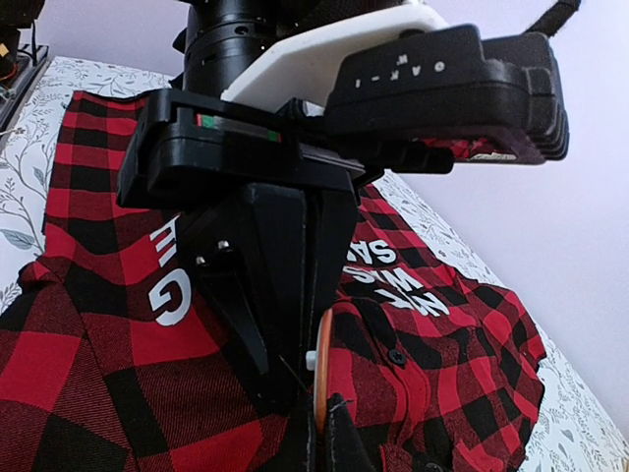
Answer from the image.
From this vantage point, how far off is point (x=477, y=285)?
About 39.5 cm.

How much extra depth does point (x=132, y=73) have over point (x=33, y=185)?
About 28.9 cm.

What's the depth to point (x=471, y=289)?
About 38.4 cm.

How much extra distance from the camera does point (x=63, y=213) have compared with point (x=176, y=384)?
About 8.5 cm.

please estimate depth for point (x=161, y=105)
About 8.0 cm.

Tell me the distance between point (x=63, y=213) and point (x=132, y=73).
About 42.9 cm.

what is distance between point (x=33, y=185) and point (x=471, y=289)
About 47.5 cm.

